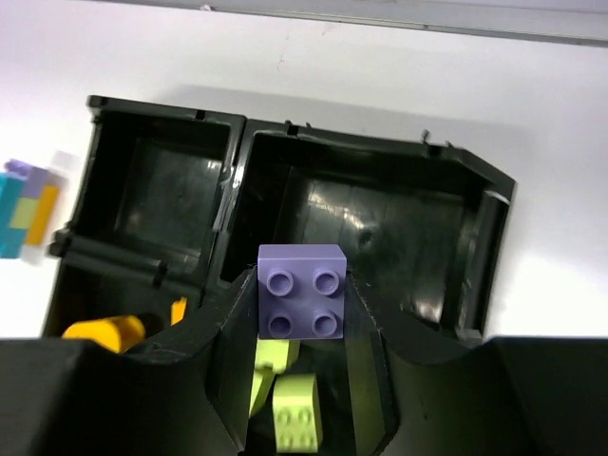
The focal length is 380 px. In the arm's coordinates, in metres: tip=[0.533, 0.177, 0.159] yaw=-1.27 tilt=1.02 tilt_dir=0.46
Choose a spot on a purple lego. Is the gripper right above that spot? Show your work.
Purple lego: pixel (300, 275)
Spot straight below the gripper: (300, 278)
Offset right in the image ~ 0.004 m
Offset up in the image ~ 0.001 m
Image right, in the arm's axes = (cos(yaw), sin(yaw)) = (cos(-1.27), sin(-1.27)) = (0.296, -0.955)
Image up, in the arm's axes = (-sin(yaw), cos(yaw)) = (0.955, 0.296)
Move = offset right * image right + offset up * image up = 0.004 * (0.296, -0.955) + 0.001 * (0.955, 0.296) = (0.002, -0.004) m
Target = tip + move = (0.533, 0.177) + (0.002, -0.004) = (0.535, 0.173) m
Distance to move = sqrt(0.002**2 + (-0.004)**2) = 0.004 m
Lined up (within 0.02 m)? 0.004 < 0.02, so yes
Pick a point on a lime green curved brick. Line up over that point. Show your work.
Lime green curved brick: pixel (298, 431)
Spot straight below the gripper: (300, 278)
Offset right in the image ~ -0.038 m
Offset up in the image ~ -0.111 m
Image right, in the arm's axes = (cos(yaw), sin(yaw)) = (cos(-1.27), sin(-1.27)) = (0.296, -0.955)
Image up, in the arm's axes = (-sin(yaw), cos(yaw)) = (0.955, 0.296)
Move = offset right * image right + offset up * image up = -0.038 * (0.296, -0.955) + (-0.111) * (0.955, 0.296) = (-0.117, 0.003) m
Target = tip + move = (0.533, 0.177) + (-0.117, 0.003) = (0.416, 0.180) m
Distance to move = sqrt((-0.117)**2 + 0.003**2) = 0.117 m
Lined up to begin with (within 0.02 m)? 0.117 >= 0.02, so no
